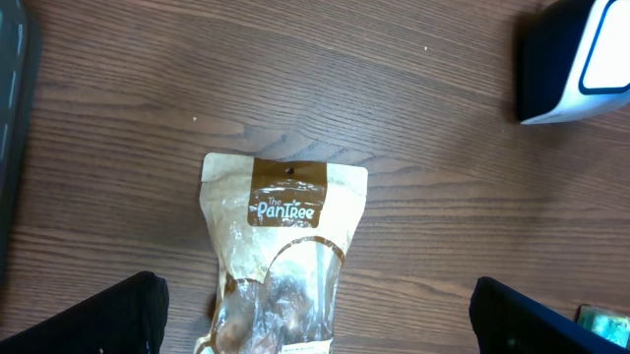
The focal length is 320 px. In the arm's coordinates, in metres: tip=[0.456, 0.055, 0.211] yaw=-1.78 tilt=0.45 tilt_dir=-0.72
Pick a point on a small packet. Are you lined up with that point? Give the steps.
Small packet: at (283, 207)
Going straight down, the gripper lands at: (264, 201)
Offset right in the image ≈ 0.017 m
Offset up in the image ≈ -0.006 m
Image right, in the arm's axes = (cos(yaw), sin(yaw)) = (cos(-1.78), sin(-1.78)) = (-0.208, -0.978)
Image up, in the arm's axes = (-sin(yaw), cos(yaw)) = (0.978, -0.208)
Move = offset right × image right + offset up × image up = 0.017 × (-0.208, -0.978) + (-0.006) × (0.978, -0.208) = (-0.009, -0.015) m
Target = tip + move = (0.456, 0.055) + (-0.009, -0.015) = (0.447, 0.040) m
Length of the move = √((-0.009)² + (-0.015)²) = 0.017 m
Lined up (within 0.02 m)? 0.017 < 0.02, so yes
